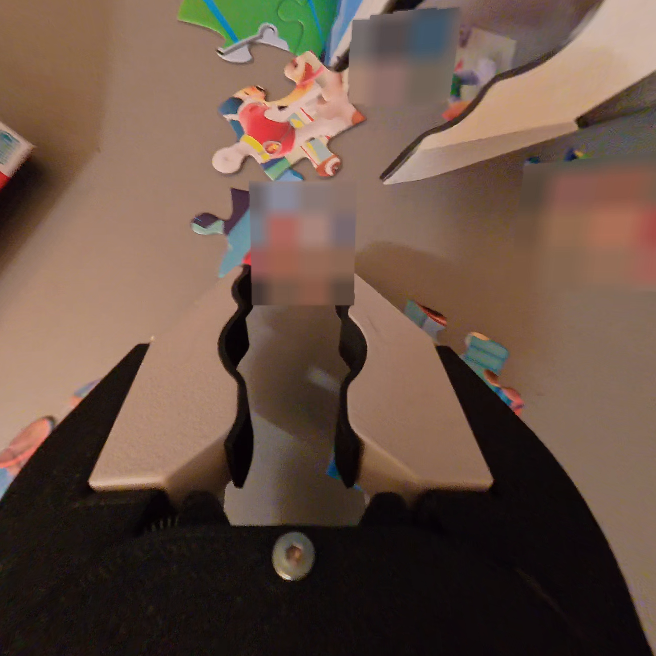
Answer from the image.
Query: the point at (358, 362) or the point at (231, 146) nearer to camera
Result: point at (358, 362)
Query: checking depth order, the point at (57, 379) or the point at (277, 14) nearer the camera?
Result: point at (57, 379)
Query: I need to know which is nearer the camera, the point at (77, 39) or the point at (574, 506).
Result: point at (574, 506)
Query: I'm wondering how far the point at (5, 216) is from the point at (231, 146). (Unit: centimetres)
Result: 10.3
